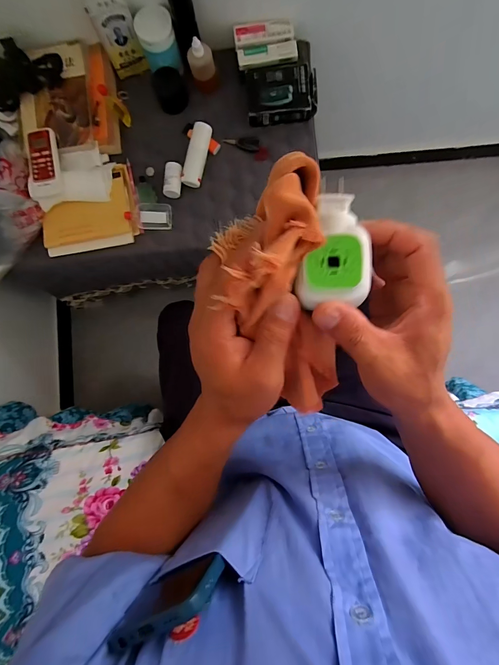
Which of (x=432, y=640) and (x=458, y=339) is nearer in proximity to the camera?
(x=432, y=640)

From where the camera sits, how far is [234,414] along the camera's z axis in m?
0.25

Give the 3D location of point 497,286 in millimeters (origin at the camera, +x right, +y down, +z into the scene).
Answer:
(1100, -206, 1444)

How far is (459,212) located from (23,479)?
178.2 cm

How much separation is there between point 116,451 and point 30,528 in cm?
22.2

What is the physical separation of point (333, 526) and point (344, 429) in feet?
0.59

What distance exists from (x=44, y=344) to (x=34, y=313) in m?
0.11

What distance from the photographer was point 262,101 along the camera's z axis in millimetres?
651

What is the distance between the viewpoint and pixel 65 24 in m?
0.63

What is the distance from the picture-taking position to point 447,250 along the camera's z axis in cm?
157.0

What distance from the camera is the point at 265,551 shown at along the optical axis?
239 millimetres

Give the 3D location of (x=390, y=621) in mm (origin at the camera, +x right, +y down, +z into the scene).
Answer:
(83, 170, 191)

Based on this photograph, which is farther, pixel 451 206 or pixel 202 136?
pixel 451 206

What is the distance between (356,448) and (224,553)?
0.21 metres

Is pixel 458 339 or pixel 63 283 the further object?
pixel 458 339

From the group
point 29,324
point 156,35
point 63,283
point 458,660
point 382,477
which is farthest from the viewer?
point 29,324

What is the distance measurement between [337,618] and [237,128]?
0.77m

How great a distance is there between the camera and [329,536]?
250 millimetres

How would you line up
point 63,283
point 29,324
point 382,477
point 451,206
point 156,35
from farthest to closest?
point 451,206, point 29,324, point 63,283, point 156,35, point 382,477

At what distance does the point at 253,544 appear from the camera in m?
0.24

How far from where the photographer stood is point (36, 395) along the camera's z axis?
1.04 meters

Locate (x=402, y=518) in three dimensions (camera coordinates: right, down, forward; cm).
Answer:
(13.4, 16.3, 28.6)

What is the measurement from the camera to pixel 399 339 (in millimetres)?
221
